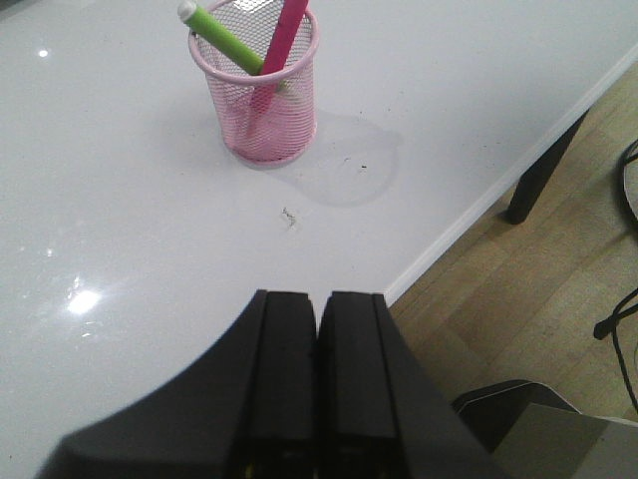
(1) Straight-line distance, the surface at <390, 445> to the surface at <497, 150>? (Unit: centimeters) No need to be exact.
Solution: 37
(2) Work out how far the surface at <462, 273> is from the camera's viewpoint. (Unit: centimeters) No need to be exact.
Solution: 123
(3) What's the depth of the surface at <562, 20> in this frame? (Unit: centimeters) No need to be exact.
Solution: 47
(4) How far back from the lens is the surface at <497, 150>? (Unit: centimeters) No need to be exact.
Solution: 40
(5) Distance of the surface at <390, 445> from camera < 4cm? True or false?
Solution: false
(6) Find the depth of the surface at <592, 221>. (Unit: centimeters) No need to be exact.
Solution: 130
